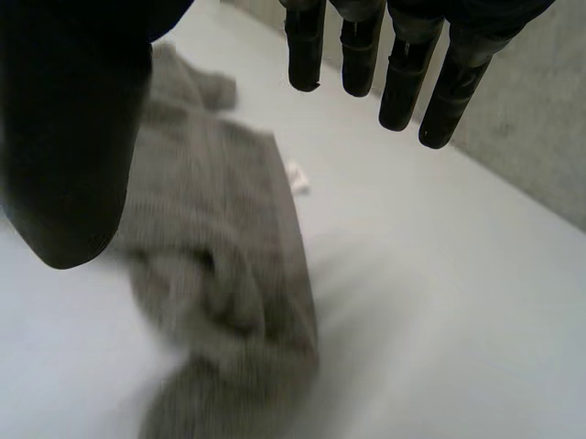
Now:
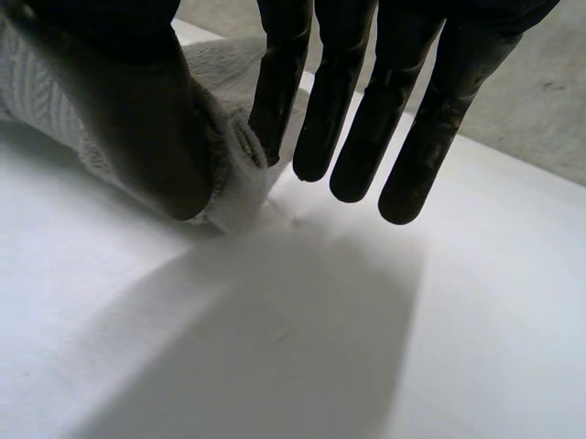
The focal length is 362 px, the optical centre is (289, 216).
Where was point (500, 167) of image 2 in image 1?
[504, 206]
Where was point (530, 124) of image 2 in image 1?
[544, 171]
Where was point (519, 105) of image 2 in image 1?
[538, 153]
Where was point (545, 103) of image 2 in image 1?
[561, 156]
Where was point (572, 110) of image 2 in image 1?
[583, 167]
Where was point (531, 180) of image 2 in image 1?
[527, 222]
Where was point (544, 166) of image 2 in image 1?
[548, 210]
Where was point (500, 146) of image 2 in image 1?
[514, 184]
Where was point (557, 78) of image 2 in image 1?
[576, 136]
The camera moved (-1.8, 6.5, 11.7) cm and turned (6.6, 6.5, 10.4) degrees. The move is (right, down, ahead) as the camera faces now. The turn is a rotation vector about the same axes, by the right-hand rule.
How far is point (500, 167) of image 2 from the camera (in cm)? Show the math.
In image 1: (504, 206)
Lens distortion: small
With the camera's turn undone = (504, 206) rotated by (-6.6, -6.5, -10.4) degrees = (450, 214)
Parallax in x = 450 − 500 = -50 px
Pixels from centre = 450 − 289 = 161 px
Depth = (focal length × move right − pixels from centre × move ahead) ÷ parallax = (362 × (-1.8) − 161 × 11.7) ÷ (-50) = (-651.6 − 1883.7) ÷ (-50) = -2535.3 ÷ (-50) = 50.7 cm
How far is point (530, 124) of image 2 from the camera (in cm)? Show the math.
In image 1: (544, 171)
Lens distortion: small
With the camera's turn undone = (544, 171) rotated by (-6.6, -6.5, -10.4) degrees = (477, 176)
Parallax in x = 477 − 530 = -53 px
Pixels from centre = 477 − 289 = 188 px
Depth = (focal length × move right − pixels from centre × move ahead) ÷ parallax = (362 × (-1.8) − 188 × 11.7) ÷ (-53) = (-651.6 − 2199.6) ÷ (-53) = -2851.2 ÷ (-53) = 53.8 cm
